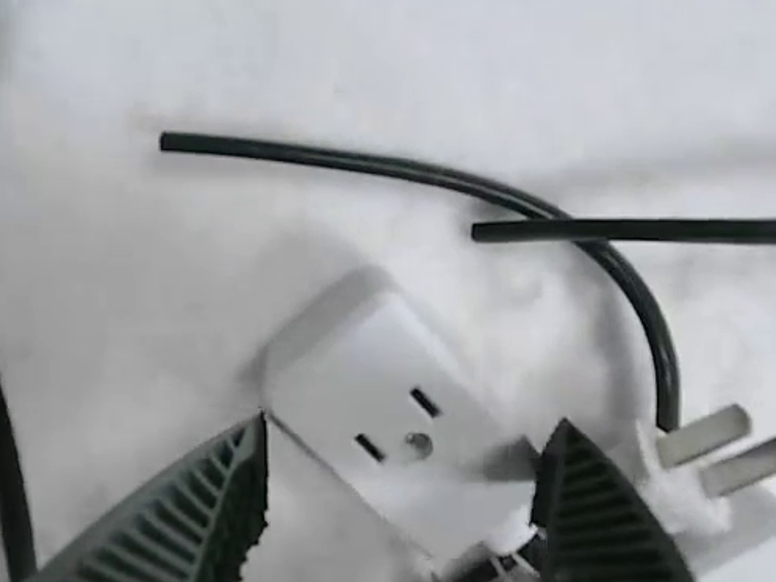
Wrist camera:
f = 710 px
The width of the white single-socket outlet block is 1 inch.
